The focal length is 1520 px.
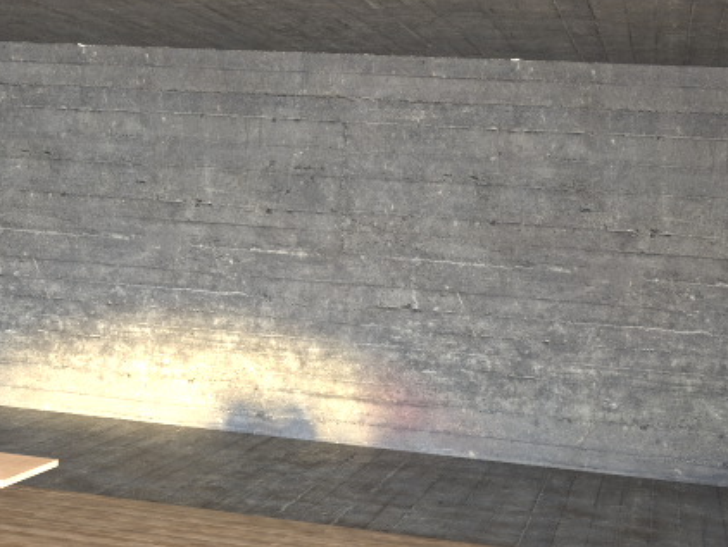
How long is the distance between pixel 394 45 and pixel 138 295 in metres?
2.55

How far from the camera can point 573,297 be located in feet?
32.6

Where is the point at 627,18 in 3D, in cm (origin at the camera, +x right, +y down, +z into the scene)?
(128, -125, 766)

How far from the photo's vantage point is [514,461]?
33.0 feet

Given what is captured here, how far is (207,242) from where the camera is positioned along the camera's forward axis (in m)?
10.4

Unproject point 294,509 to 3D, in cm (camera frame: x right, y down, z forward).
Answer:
(-37, 122, 791)

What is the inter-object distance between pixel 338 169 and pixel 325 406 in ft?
5.21

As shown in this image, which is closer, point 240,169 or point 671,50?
point 671,50

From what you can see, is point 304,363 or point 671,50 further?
point 304,363

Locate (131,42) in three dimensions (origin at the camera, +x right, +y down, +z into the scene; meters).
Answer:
(-1.56, -1.56, 10.15)

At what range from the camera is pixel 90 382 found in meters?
10.6

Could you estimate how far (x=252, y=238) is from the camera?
33.9 feet

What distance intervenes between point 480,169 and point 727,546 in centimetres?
310

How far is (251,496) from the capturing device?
8.17 m

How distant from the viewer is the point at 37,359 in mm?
10647

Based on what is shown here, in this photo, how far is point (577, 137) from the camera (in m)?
9.91

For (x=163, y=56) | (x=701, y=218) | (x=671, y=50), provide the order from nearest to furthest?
(x=671, y=50) < (x=701, y=218) < (x=163, y=56)

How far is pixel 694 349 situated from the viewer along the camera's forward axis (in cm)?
982

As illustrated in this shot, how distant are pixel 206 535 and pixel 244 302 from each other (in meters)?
3.73

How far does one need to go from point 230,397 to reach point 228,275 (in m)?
0.84

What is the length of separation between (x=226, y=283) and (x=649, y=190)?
2.83 meters

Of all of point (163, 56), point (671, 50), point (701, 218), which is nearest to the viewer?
point (671, 50)

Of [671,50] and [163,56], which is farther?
[163,56]
